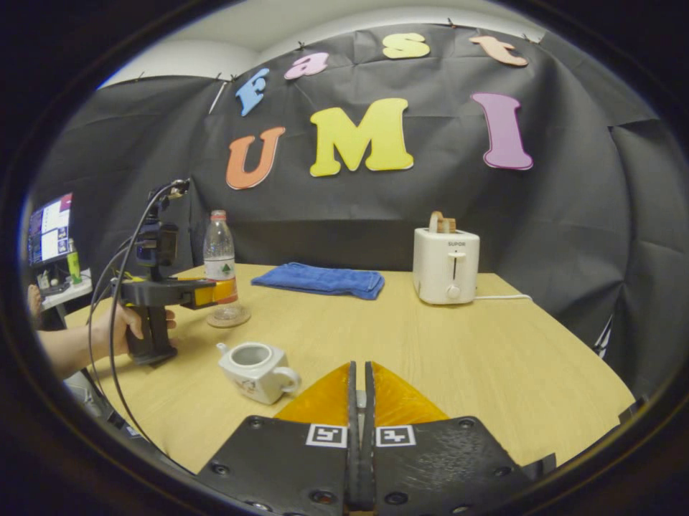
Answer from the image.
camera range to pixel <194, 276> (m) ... 0.685
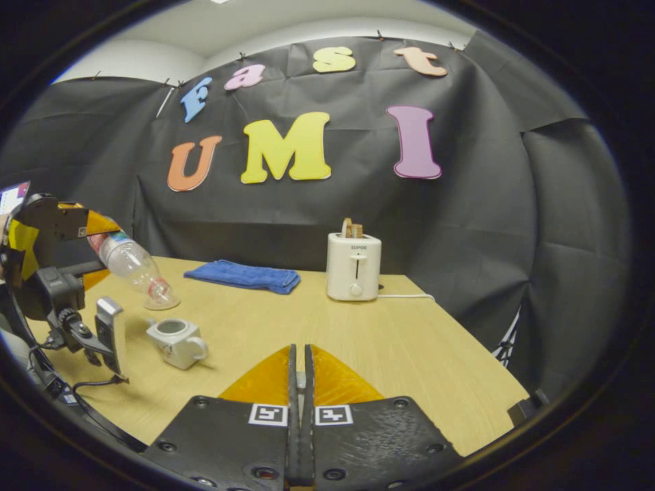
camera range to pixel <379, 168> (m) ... 0.624
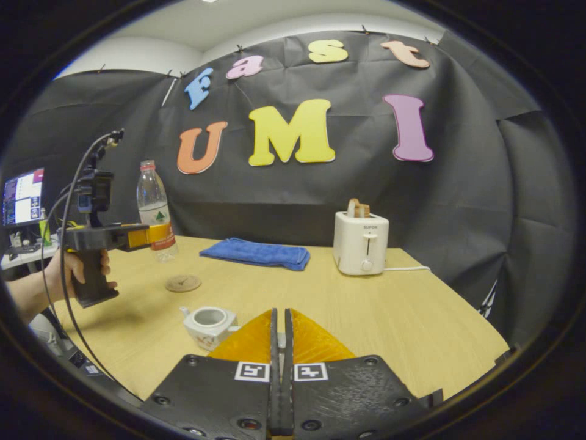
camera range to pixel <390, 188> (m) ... 0.595
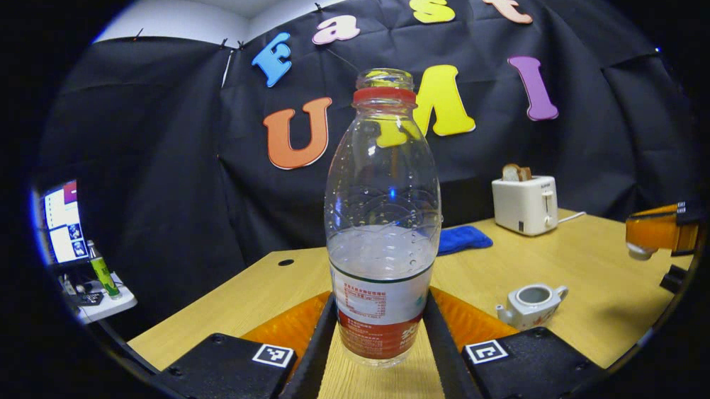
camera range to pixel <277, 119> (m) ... 0.844
